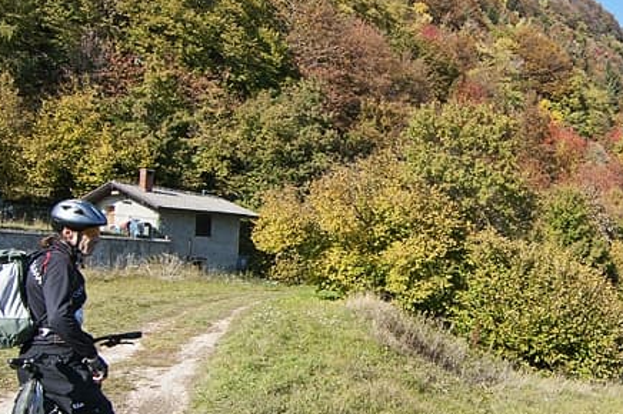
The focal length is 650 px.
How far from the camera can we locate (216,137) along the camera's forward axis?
4140 centimetres

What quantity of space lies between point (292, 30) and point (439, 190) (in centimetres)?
2645

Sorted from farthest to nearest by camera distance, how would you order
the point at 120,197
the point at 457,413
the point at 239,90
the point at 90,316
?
the point at 239,90 > the point at 120,197 > the point at 90,316 > the point at 457,413

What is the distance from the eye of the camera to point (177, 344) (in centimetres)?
1416

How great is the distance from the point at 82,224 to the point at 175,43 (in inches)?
1694

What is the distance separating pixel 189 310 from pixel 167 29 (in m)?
30.1

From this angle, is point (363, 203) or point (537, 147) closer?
point (363, 203)

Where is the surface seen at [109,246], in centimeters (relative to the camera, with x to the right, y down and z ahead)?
(-791, 169, 2942)

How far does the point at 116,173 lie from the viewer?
4030 centimetres

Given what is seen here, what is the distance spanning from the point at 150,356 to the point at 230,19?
36481 millimetres

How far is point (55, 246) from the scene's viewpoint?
5039 millimetres

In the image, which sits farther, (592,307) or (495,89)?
(495,89)

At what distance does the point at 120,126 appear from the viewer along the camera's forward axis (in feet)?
136

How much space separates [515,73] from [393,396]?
65.5 metres

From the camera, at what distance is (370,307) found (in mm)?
19967

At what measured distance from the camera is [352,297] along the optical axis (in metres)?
22.9

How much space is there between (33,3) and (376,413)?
137 ft

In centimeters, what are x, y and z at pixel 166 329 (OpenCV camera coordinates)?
(-316, 286, 1612)

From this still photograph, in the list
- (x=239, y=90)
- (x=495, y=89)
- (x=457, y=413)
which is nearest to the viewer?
(x=457, y=413)

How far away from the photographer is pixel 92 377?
5.12m

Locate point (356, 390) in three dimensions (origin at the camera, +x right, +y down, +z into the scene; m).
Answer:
(0.73, 2.83, 10.00)

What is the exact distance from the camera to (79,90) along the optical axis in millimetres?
43207

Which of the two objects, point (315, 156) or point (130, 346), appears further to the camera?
point (315, 156)
